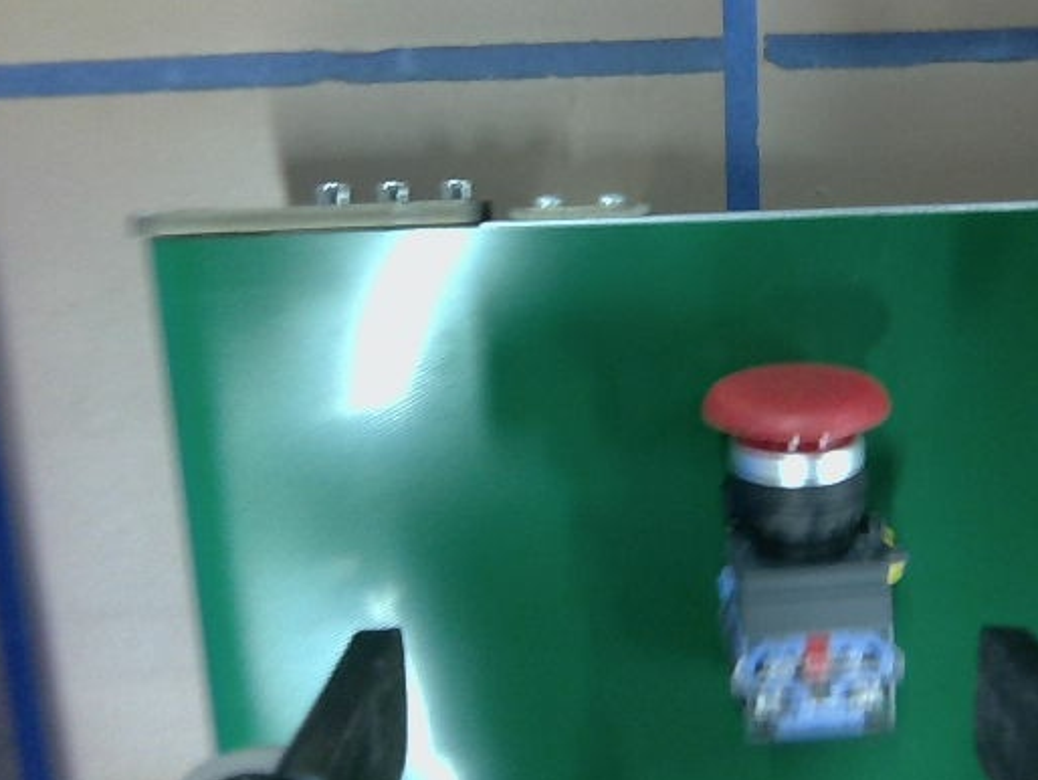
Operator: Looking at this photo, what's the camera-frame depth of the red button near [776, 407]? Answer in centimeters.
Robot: 20.7 cm.
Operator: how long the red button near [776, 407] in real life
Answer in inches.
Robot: 1.7 in.
